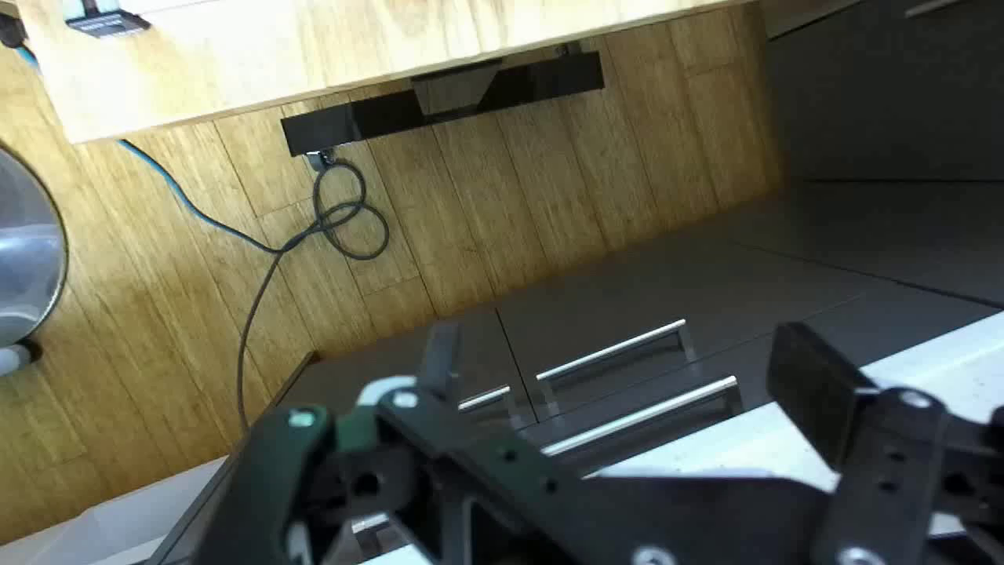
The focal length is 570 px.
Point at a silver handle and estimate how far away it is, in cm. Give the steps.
Position in the image: (649, 336)
Opposite edges: (536, 379), (686, 322)
Size in the image = √((686 - 536)² + (379 - 322)²) = 160 px
Real size ≈ 18.2 cm
Distance = focal length × real size / size in the image = 570 × 18.2 / 160 = 64.8 cm
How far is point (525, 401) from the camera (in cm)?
61.9
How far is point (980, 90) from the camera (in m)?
0.84
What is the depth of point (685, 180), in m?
1.29
